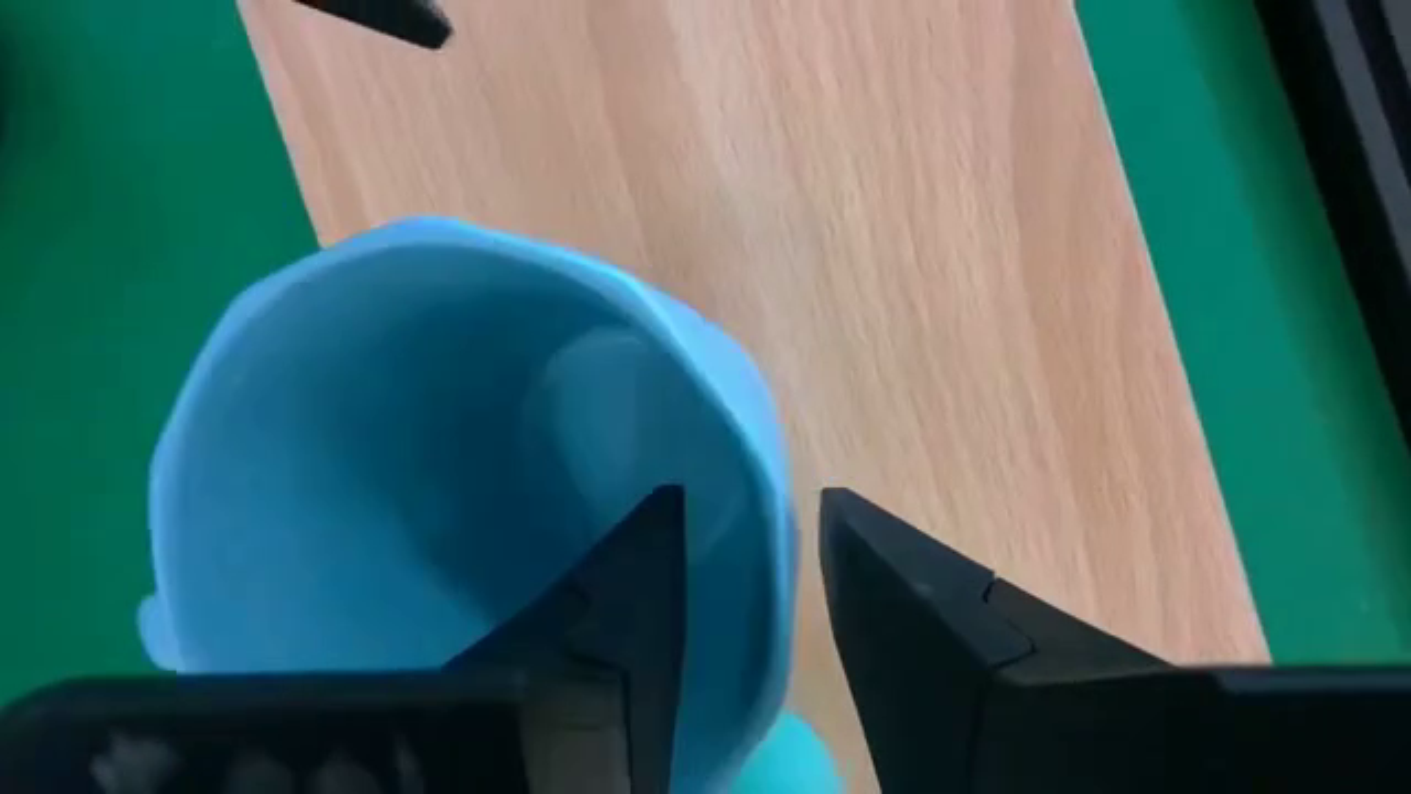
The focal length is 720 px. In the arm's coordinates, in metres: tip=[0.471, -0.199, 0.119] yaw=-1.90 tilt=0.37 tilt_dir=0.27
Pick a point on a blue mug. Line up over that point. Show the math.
Blue mug: pixel (453, 389)
Where the gripper would land: (808, 460)
Offset right in the image ≈ -0.066 m
Offset up in the image ≈ 0.019 m
Image right, in the arm's axes = (cos(yaw), sin(yaw)) = (cos(-1.90), sin(-1.90)) = (-0.323, -0.946)
Image up, in the arm's axes = (-sin(yaw), cos(yaw)) = (0.946, -0.323)
Move = offset right · image right + offset up · image up = -0.066 · (-0.323, -0.946) + 0.019 · (0.946, -0.323) = (0.039, 0.056) m
New position = tip + move = (0.471, -0.199) + (0.039, 0.056) = (0.510, -0.143) m
Length of the move = √(0.039² + 0.056²) = 0.068 m
Lined up already (within 0.02 m)? 0.068 ≥ 0.02, so no
